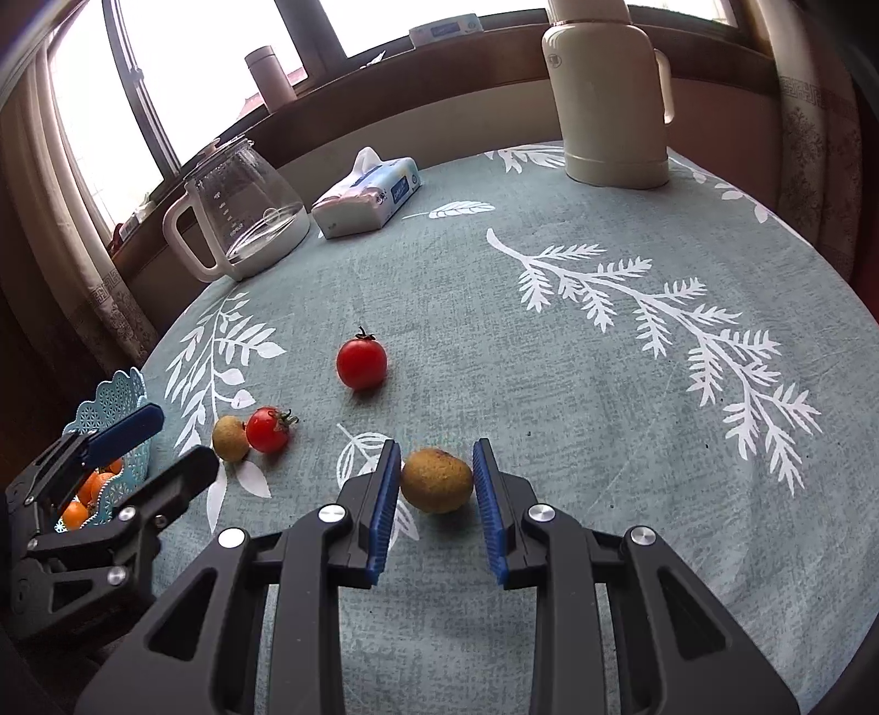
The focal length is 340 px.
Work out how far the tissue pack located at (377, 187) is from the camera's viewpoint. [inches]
Its depth is about 13in.
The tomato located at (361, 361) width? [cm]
3cm or so.
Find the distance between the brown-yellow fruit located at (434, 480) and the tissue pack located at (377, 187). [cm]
It comes to 34cm.
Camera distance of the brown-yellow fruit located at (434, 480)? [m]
Approximately 0.11m.
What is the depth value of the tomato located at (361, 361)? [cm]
I'd say 18cm.
